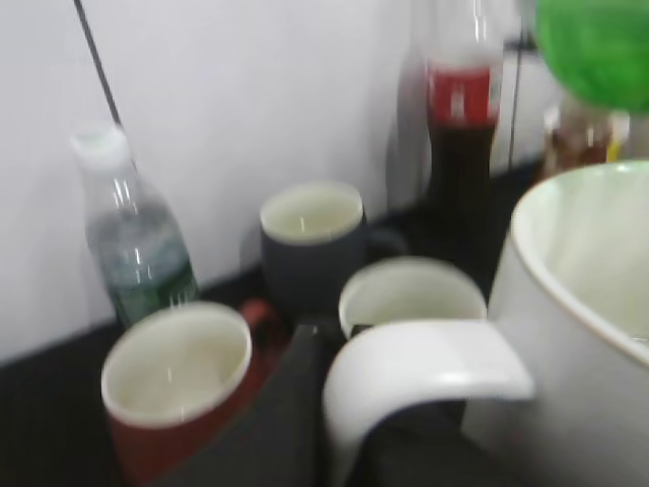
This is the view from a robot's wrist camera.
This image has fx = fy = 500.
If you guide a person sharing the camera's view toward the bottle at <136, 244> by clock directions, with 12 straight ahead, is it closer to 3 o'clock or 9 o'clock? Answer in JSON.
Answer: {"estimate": "9 o'clock"}
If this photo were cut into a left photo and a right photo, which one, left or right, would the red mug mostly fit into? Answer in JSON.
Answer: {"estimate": "left"}
